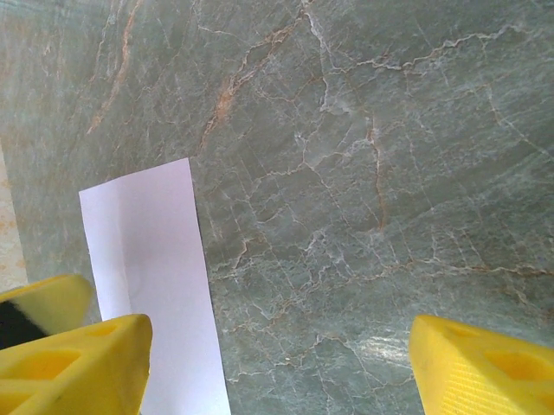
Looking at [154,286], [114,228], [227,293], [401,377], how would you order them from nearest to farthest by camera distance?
[401,377]
[227,293]
[154,286]
[114,228]

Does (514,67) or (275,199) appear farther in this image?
(275,199)

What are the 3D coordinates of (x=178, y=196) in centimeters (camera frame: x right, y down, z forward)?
(-6.4, -0.5, 21.2)

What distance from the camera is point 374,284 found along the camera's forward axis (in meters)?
0.130

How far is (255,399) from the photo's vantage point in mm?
189

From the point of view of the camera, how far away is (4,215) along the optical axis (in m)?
0.563

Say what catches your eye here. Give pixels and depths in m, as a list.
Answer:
- lavender sheet (151,277): 0.251 m

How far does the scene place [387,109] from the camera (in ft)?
0.385

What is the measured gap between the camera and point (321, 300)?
5.85 inches

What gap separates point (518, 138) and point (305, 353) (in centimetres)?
12.3

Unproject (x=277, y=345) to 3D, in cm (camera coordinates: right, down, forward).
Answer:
(-0.2, 7.2, 17.1)

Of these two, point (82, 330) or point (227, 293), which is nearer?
point (82, 330)

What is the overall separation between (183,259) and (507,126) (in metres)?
0.186

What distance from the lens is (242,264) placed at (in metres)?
0.180

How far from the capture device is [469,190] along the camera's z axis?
0.341 feet

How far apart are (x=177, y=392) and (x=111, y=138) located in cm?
20.1

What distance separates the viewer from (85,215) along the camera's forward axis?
0.326 metres

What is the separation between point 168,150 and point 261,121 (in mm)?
84
